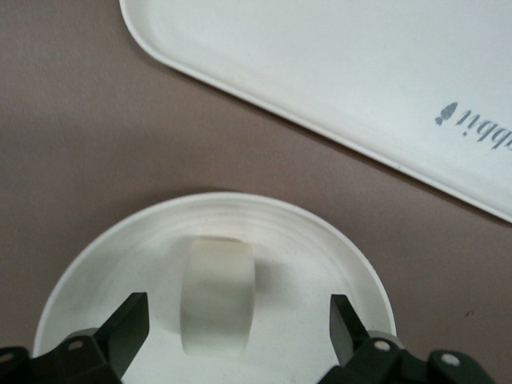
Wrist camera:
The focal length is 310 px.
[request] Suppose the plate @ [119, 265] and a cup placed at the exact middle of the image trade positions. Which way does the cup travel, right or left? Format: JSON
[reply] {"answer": "left"}
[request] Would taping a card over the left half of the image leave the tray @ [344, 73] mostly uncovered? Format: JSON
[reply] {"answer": "yes"}
